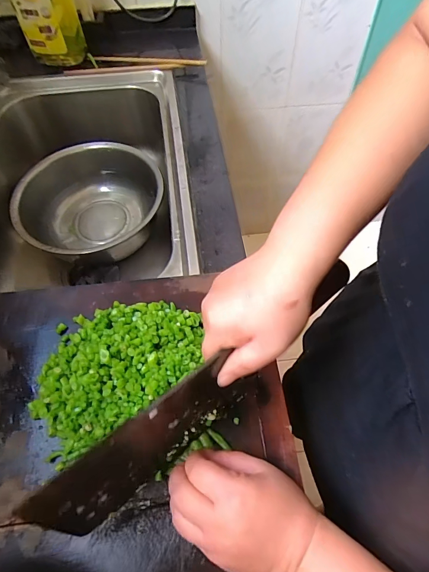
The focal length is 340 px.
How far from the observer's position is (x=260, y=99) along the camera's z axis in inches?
41.11

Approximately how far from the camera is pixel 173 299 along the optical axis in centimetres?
40.1

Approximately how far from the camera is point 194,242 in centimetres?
48.4

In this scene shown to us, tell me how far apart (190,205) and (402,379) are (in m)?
0.39

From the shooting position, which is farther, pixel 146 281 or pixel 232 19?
pixel 232 19

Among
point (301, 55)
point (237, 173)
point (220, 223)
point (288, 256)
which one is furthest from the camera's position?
point (237, 173)

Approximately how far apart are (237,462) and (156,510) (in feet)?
0.28

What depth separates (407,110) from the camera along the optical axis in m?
0.24

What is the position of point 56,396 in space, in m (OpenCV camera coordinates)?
(-0.148, 0.103, 0.318)

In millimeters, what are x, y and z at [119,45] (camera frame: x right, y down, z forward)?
(-237, -603, 873)

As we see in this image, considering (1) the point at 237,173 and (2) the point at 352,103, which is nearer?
(2) the point at 352,103

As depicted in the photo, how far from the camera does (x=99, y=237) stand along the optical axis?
28.17 inches

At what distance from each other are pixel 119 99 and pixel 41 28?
0.19 m

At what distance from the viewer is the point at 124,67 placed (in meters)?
0.75

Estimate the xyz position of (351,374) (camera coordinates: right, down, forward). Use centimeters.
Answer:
(11.4, 7.3, 27.9)

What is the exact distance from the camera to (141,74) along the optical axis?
73.9cm

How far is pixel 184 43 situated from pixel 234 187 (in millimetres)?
484

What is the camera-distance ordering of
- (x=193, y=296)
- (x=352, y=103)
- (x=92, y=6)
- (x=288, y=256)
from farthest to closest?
1. (x=92, y=6)
2. (x=193, y=296)
3. (x=352, y=103)
4. (x=288, y=256)

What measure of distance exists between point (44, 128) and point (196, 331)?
0.70 m

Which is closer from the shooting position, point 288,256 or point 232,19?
point 288,256

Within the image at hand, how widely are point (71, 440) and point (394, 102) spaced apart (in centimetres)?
38.7

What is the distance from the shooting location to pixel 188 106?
0.67 meters

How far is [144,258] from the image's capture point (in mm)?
728
